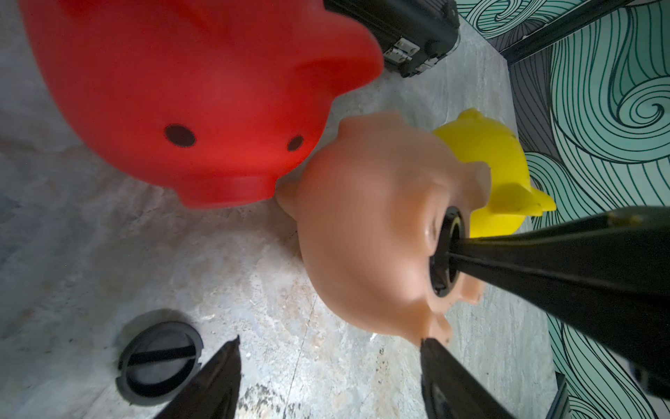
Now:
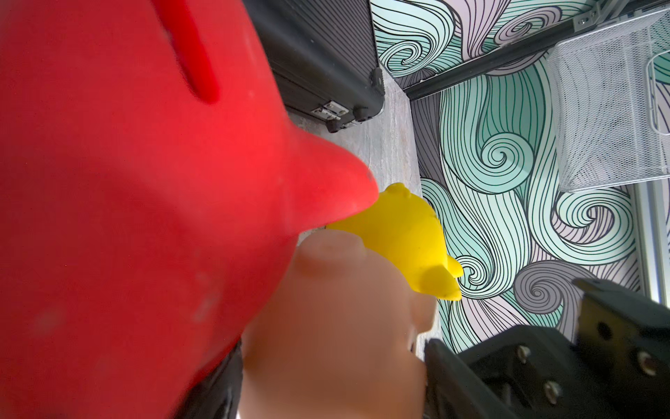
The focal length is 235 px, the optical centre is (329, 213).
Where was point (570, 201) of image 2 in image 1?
out of view
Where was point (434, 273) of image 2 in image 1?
[507, 189]
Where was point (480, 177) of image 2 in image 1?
[616, 142]
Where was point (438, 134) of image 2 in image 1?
[549, 97]
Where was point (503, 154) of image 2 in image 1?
[657, 107]
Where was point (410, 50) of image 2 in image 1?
[507, 1]
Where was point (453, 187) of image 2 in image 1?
[572, 159]
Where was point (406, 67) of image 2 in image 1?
[501, 24]
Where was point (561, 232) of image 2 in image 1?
out of view
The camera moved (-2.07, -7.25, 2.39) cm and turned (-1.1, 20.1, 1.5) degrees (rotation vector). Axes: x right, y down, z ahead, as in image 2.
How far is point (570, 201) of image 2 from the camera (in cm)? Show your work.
In image 1: out of view, so can't triangulate
Estimated depth ≈ 55.4 cm
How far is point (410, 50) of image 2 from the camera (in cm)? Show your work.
In image 1: (507, 1)
Lens distortion: small, but non-square pixels can throw off triangulation
Estimated depth ≈ 52.4 cm
